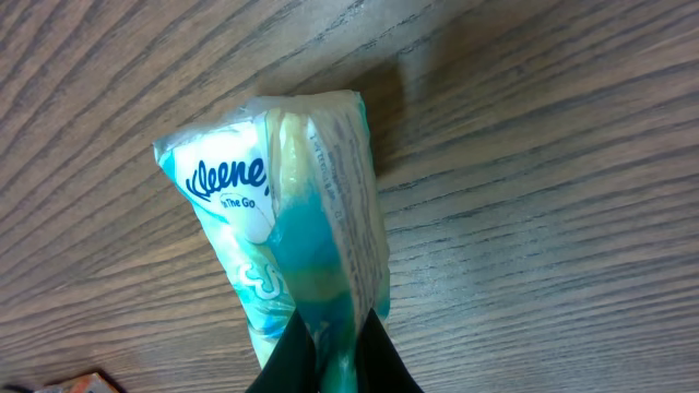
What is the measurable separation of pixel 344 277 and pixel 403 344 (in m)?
0.109

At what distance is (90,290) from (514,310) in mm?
220

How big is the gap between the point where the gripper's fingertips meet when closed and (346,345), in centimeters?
1.8

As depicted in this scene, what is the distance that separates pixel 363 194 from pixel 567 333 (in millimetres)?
119

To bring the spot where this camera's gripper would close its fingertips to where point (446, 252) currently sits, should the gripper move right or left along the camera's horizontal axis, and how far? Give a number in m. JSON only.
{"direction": "right", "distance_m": 0.040}

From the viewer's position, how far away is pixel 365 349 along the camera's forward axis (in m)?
0.069

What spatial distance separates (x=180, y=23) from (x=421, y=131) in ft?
0.295

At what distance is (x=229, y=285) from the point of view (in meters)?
0.172

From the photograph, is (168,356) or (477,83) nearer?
(477,83)

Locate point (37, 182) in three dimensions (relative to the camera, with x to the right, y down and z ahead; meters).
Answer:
(-0.147, -0.006, 0.167)

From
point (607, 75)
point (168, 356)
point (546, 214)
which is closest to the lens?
point (607, 75)

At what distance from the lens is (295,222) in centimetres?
7.0

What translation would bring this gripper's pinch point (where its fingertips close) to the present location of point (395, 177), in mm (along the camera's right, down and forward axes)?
(18, -41, 35)

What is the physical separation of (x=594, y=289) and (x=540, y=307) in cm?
2.1

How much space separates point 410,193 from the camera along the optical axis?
132 millimetres

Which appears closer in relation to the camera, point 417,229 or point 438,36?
point 438,36

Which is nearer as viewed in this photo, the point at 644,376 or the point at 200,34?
the point at 200,34

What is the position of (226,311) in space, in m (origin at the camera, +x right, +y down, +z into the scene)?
(-0.062, 0.060, 0.182)

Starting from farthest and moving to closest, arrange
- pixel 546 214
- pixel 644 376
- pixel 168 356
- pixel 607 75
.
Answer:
1. pixel 168 356
2. pixel 644 376
3. pixel 546 214
4. pixel 607 75

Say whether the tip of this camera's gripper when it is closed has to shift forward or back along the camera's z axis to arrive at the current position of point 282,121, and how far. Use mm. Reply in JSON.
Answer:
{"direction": "back", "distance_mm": 26}

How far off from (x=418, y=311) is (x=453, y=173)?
0.221ft

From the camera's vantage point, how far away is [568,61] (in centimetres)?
10.3

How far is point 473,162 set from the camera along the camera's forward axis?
0.399 feet

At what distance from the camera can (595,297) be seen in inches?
5.33

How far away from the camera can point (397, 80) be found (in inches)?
4.51

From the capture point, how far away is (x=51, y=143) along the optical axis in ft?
0.508

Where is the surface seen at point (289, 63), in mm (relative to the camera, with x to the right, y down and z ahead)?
(-19, -44, 119)
